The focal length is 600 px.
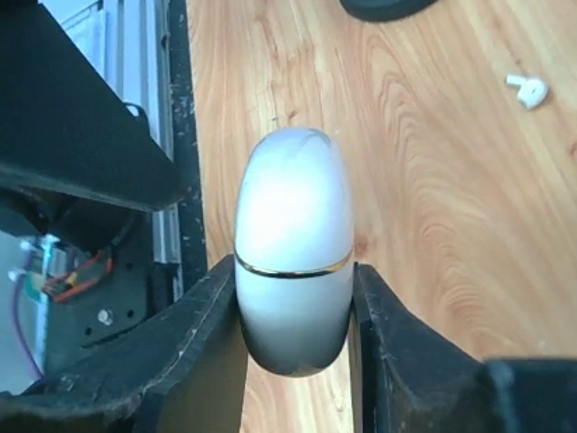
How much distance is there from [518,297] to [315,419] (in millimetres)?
135

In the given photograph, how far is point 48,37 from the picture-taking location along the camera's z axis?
0.186 m

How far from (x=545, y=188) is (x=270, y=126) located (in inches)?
8.43

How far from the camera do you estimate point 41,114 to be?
174 mm

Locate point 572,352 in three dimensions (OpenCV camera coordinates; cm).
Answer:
(14.3, 6.9, 29.6)

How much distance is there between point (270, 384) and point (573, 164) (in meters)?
0.223

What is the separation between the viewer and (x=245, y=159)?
46.7cm

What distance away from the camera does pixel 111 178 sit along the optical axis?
17.2cm

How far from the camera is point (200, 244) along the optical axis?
0.465 m

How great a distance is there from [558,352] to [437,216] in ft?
0.347

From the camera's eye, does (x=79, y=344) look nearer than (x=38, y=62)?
No

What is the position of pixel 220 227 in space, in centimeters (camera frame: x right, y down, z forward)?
(-4.9, 0.8, 45.0)

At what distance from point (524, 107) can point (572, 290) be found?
12.2 cm

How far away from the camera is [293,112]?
0.462m

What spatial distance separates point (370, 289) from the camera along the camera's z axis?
0.121 meters

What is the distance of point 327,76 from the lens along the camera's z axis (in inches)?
18.16

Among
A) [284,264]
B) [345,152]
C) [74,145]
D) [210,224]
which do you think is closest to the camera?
[284,264]

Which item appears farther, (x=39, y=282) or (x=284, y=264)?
(x=39, y=282)

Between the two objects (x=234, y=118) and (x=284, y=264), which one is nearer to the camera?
(x=284, y=264)

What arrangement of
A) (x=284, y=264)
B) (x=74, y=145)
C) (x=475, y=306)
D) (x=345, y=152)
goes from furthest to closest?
(x=345, y=152) → (x=475, y=306) → (x=74, y=145) → (x=284, y=264)

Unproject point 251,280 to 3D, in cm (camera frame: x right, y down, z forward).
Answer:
(-0.6, 1.1, 10.8)

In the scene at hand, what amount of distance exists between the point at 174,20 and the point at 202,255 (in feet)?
0.888

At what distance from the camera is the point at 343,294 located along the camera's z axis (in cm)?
11.0
